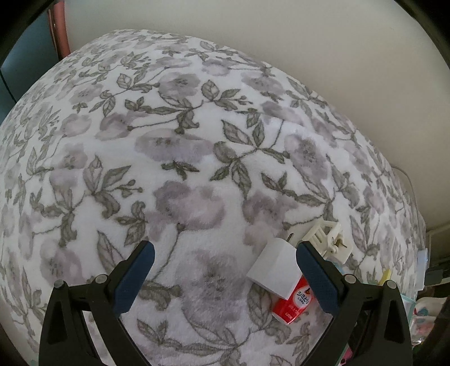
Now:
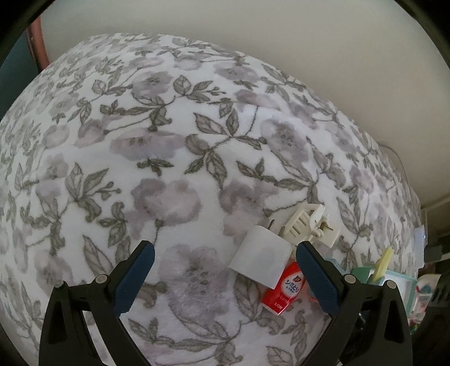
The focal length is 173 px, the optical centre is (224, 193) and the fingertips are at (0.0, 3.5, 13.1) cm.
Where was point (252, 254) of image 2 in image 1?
[269, 264]
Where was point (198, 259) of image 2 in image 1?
[216, 266]
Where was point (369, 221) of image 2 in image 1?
[377, 240]
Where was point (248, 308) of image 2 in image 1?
[259, 317]
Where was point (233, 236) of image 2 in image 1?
[253, 246]
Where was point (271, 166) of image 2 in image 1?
[292, 180]
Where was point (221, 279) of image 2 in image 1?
[236, 287]
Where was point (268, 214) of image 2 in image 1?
[287, 227]
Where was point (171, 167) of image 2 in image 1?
[197, 172]
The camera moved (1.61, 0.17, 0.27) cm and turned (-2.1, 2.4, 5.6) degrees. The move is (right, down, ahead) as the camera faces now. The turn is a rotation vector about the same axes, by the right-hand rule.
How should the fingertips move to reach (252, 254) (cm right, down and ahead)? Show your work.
Same point in image 1: (269, 264)
Lens distortion: too large to triangulate
Estimated depth ≈ 12.8 cm
Right of the camera ≈ 2.2 cm
Down from the camera ≈ 4.7 cm
From the fingertips = (right, down, depth) - fingertips = (2.2, 4.7, 12.8) - (0.0, 3.5, 13.1) = (2.2, 1.2, -0.3) cm
If I closed now, would that point be between the fingertips? maybe
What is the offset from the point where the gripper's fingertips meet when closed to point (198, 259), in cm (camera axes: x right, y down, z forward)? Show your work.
Same point in image 1: (216, 266)
Lens distortion: too large to triangulate
Estimated depth ≈ 14.3 cm
Right of the camera ≈ -2.3 cm
Down from the camera ≈ 5.8 cm
From the fingertips = (right, down, depth) - fingertips = (-2.3, 5.8, 14.3) - (0.0, 3.5, 13.1) = (-2.3, 2.3, 1.2) cm
If I closed now, would that point be between the fingertips? no
